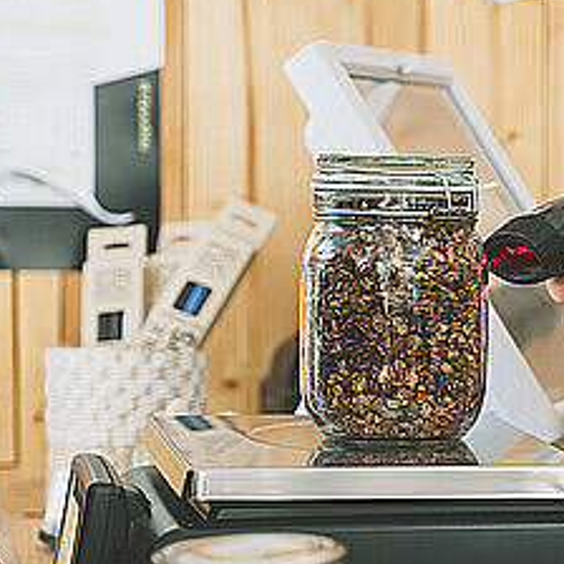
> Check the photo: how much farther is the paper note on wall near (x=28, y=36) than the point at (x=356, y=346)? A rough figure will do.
It's 0.7 meters deeper.
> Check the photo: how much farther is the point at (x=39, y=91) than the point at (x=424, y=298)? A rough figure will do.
It's 0.7 meters deeper.
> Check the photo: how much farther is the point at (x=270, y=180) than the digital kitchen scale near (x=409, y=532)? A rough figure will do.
It's 0.8 meters deeper.
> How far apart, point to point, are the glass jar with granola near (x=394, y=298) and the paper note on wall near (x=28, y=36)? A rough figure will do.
approx 0.8 meters
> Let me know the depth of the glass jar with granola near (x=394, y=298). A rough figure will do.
1.5 meters, roughly.
